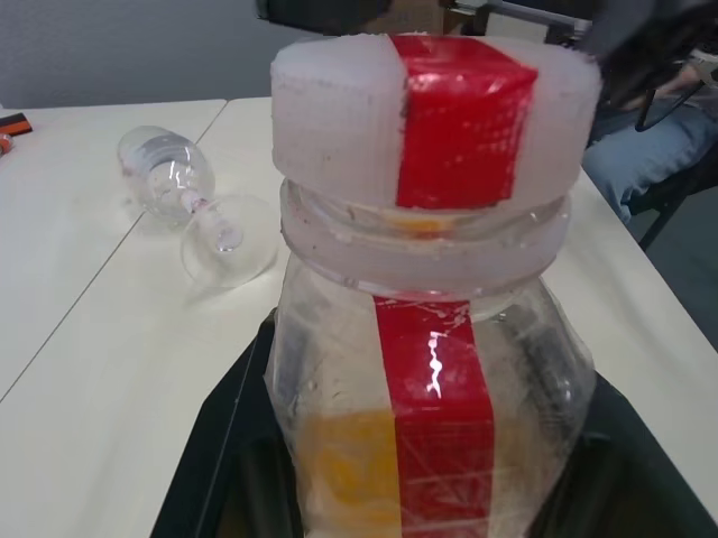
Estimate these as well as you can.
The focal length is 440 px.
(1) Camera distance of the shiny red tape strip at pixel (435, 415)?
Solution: 2.2 in
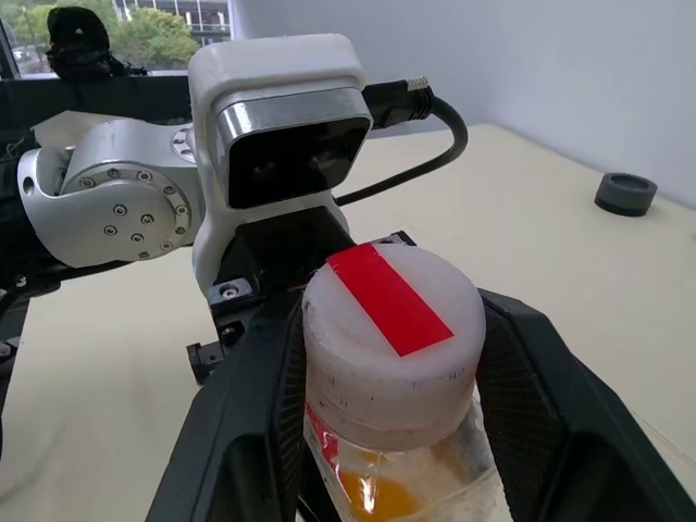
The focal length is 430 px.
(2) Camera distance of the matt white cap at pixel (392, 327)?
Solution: 3.4 in
